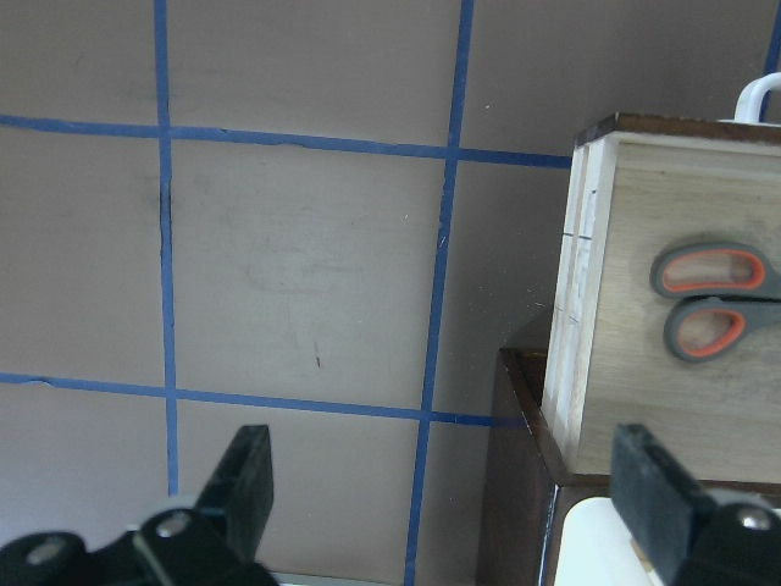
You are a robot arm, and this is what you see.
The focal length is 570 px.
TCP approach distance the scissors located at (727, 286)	21.1 cm
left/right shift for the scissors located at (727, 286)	right by 19.2 cm
